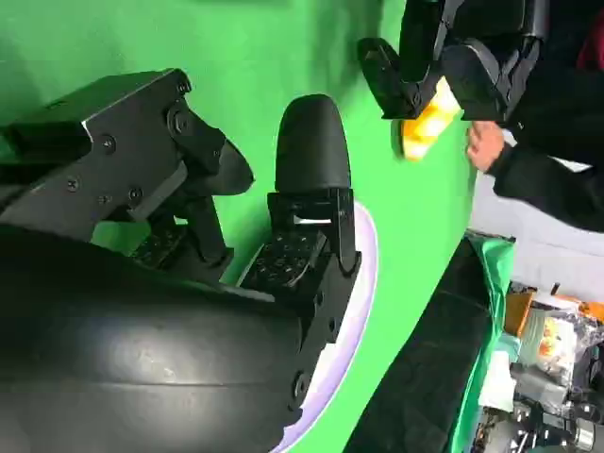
Q1. Estimate the real-world distance between the spot at (386, 64) and the spot at (348, 328). I need it in m.
A1. around 0.220 m

Q2. Camera-to-spot at (386, 64) range in m?
A2. around 0.232 m

Q3. depth of the spot at (348, 328)
I need it in m.
A3. around 0.336 m

Q4. Say the depth of the spot at (340, 358). I need it in m.
A4. around 0.327 m

